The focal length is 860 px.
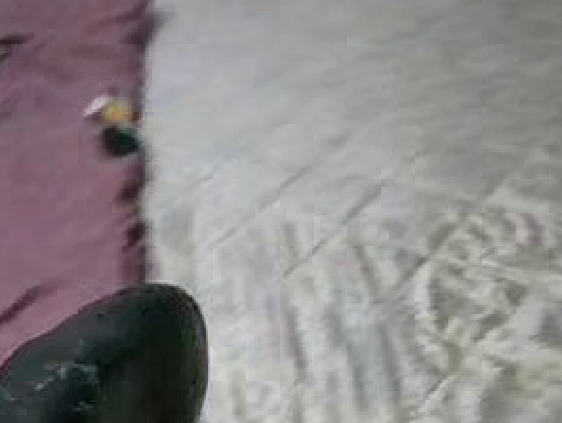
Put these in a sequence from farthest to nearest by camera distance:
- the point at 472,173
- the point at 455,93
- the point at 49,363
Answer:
1. the point at 455,93
2. the point at 472,173
3. the point at 49,363

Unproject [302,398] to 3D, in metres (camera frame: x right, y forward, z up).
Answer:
(0.015, 0.602, -0.132)

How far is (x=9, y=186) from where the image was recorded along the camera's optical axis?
2.902 ft

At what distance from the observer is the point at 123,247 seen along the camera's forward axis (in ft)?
2.52

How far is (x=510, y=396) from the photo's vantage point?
0.56m

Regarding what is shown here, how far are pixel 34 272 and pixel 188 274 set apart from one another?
12.3 cm

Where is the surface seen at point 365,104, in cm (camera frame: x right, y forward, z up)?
(9.5, 96.6, 11.8)

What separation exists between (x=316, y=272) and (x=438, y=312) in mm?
118

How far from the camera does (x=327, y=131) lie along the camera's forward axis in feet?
3.04

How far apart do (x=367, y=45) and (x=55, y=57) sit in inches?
15.03

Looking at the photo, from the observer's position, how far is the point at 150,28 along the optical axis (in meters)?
1.24

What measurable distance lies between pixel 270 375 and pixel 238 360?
0.03 meters

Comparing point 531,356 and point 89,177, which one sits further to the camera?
point 89,177

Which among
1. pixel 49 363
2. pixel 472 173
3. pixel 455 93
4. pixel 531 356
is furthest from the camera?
pixel 455 93

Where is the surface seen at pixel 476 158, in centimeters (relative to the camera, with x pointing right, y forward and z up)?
(19.3, 83.3, 5.1)

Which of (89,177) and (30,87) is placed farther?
(30,87)

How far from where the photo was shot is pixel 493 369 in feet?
1.93

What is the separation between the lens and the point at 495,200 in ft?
2.51

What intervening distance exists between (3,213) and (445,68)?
50.8cm

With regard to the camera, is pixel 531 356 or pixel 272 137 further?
pixel 272 137

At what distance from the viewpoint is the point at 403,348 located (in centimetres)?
62.4

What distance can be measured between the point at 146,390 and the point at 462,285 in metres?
0.61

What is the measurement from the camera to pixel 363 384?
0.60 meters
